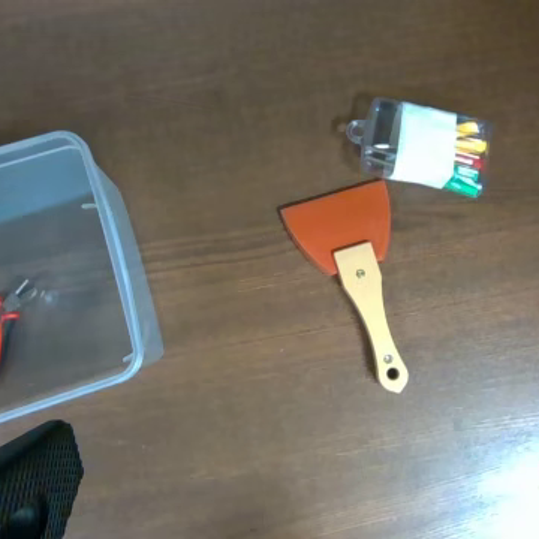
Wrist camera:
Question: If the image is split into two equal columns numbered 0 and 1 from the left, which holds the container @ column 5, row 216, column 1 or column 0? Format: JSON
Answer: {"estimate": "column 0"}

Question: In normalised coordinates running from -1 at the right edge to +1 at the left edge, is the container @ column 5, row 216's horizontal coordinate positive or negative? Format: JSON
Answer: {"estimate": "positive"}

